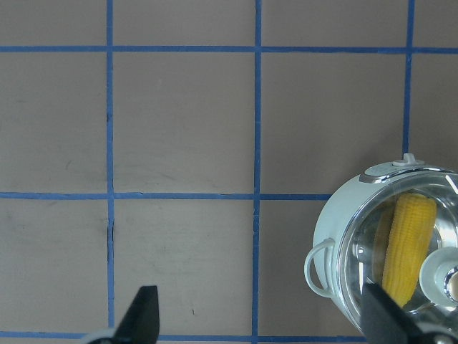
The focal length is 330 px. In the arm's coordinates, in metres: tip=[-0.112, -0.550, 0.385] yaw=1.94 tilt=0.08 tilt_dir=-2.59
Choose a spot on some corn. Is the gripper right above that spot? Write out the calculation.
Corn: at (413, 220)
Where the gripper would land: (242, 201)
Gap right in the picture ≈ 0.230 m
Gap up in the picture ≈ -0.017 m
Picture right, in the arm's axes = (cos(yaw), sin(yaw)) = (cos(1.94), sin(1.94)) = (-0.361, 0.933)
Picture up, in the arm's axes = (-sin(yaw), cos(yaw)) = (-0.933, -0.361)
Move = gap right × picture right + gap up × picture up = 0.230 × (-0.361, 0.933) + (-0.017) × (-0.933, -0.361) = (-0.067, 0.221) m
New position = tip + move = (-0.112, -0.550) + (-0.067, 0.221) = (-0.179, -0.329) m
Distance to move = √((-0.067)² + 0.221²) = 0.231 m
Lined up (within 0.02 m)? 0.231 ≥ 0.02, so no
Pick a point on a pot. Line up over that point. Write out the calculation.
Pot: at (352, 238)
Where the gripper would land: (242, 201)
Gap right in the picture ≈ 0.134 m
Gap up in the picture ≈ -0.033 m
Picture right, in the arm's axes = (cos(yaw), sin(yaw)) = (cos(1.94), sin(1.94)) = (-0.361, 0.933)
Picture up, in the arm's axes = (-sin(yaw), cos(yaw)) = (-0.933, -0.361)
Move = gap right × picture right + gap up × picture up = 0.134 × (-0.361, 0.933) + (-0.033) × (-0.933, -0.361) = (-0.018, 0.137) m
New position = tip + move = (-0.112, -0.550) + (-0.018, 0.137) = (-0.130, -0.413) m
Distance to move = √((-0.018)² + 0.137²) = 0.138 m
Already lined up (within 0.02 m)? 0.138 ≥ 0.02, so no
